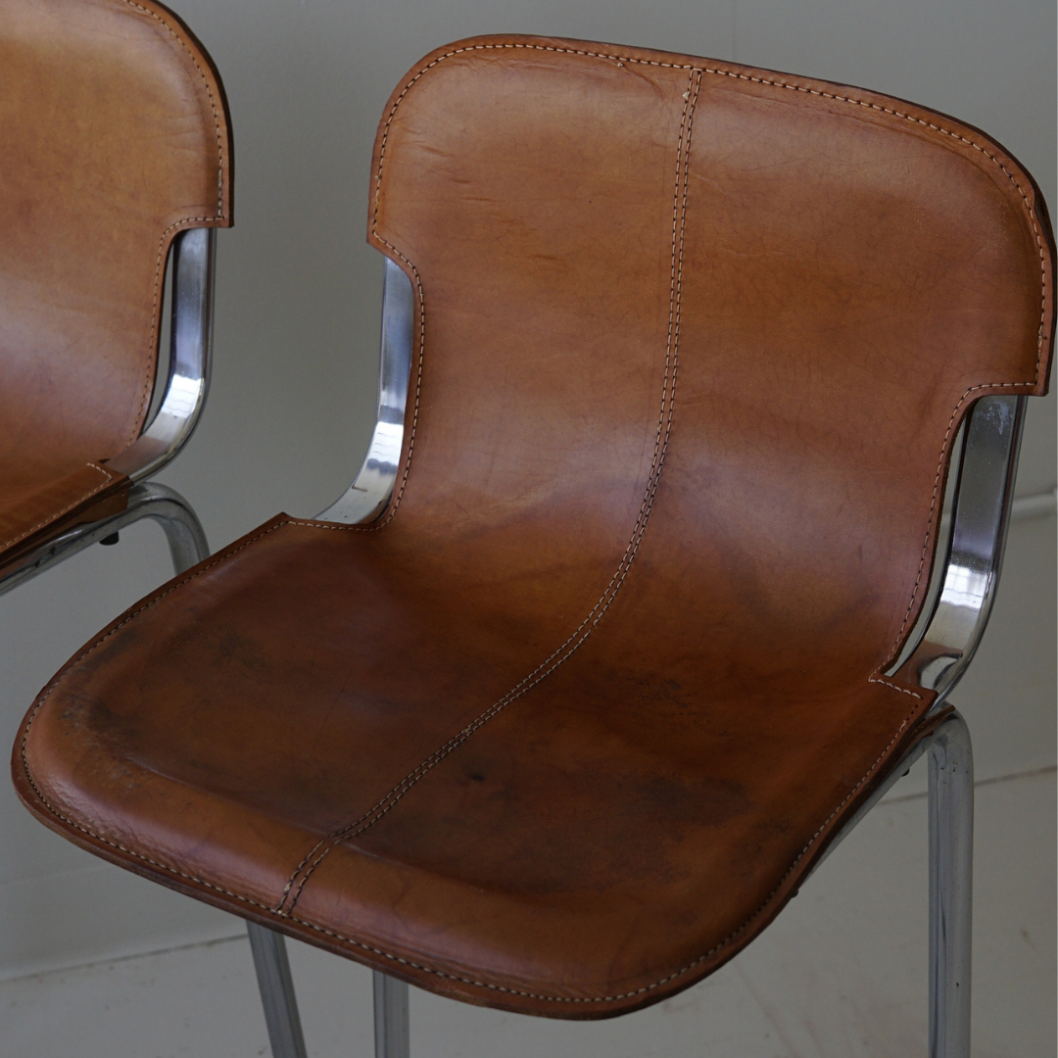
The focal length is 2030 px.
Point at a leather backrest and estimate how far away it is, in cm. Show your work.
Pixel: (701, 333)
Edges: (379, 169), (944, 460)
Size in pixels = sqrt((944 - 379)^2 + (460 - 169)^2) = 636 px
Actual size ≈ 39.0 cm
Depth = focal length * actual size / size in pixels = 2030 * 39.0 / 636 = 124.5 cm
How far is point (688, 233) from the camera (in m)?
1.238
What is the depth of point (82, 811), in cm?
107.5
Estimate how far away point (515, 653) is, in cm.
123.0
